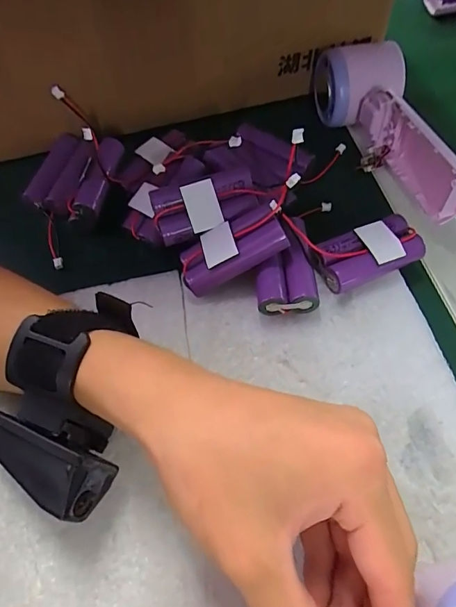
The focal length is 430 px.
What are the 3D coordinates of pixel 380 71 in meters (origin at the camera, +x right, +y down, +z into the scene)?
(0.116, -0.177, 0.327)

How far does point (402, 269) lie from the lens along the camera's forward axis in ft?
0.931

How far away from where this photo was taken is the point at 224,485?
14.5 cm

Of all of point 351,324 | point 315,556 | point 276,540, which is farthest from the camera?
point 351,324

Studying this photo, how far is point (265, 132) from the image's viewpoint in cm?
33.2

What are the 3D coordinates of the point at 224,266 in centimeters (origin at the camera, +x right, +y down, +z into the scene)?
(-0.2, -2.3, 26.0)

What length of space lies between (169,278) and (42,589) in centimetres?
17.9

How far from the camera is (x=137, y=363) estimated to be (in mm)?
181

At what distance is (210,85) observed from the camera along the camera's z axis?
37.5 cm

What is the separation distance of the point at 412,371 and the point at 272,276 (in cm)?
9.7

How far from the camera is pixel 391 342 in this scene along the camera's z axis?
0.253m

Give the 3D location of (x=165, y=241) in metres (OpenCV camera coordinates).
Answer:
(-0.041, -0.040, 0.279)

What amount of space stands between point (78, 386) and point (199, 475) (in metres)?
0.067

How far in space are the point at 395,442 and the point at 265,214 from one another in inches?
5.87

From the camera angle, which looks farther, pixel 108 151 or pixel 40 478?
pixel 108 151

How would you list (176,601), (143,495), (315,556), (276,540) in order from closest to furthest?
(276,540) → (315,556) → (176,601) → (143,495)

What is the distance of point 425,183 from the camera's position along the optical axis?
30.2cm

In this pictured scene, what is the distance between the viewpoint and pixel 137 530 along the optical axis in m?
0.212

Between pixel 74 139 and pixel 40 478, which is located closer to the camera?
pixel 40 478

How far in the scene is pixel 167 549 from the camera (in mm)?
208

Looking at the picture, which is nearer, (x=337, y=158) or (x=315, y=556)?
(x=315, y=556)

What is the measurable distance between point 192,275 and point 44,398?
110 mm

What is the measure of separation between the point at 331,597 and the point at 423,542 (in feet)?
0.211
